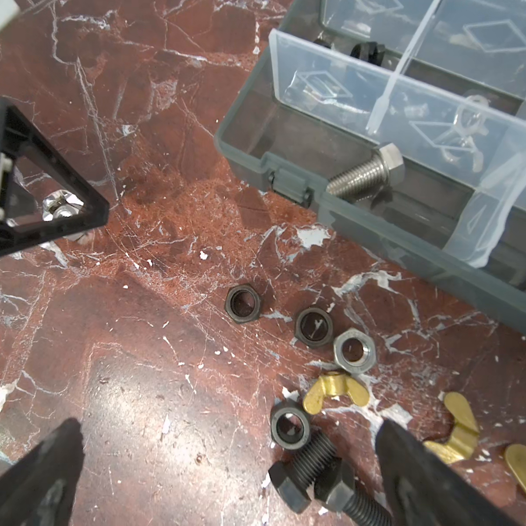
Would you be wrong to say the silver screw at (381,170) is in neither the centre nor the left of the picture?
No.
After a quarter turn clockwise, is the black nut at (243,303) below or above the silver screw at (381,170)?
Above.
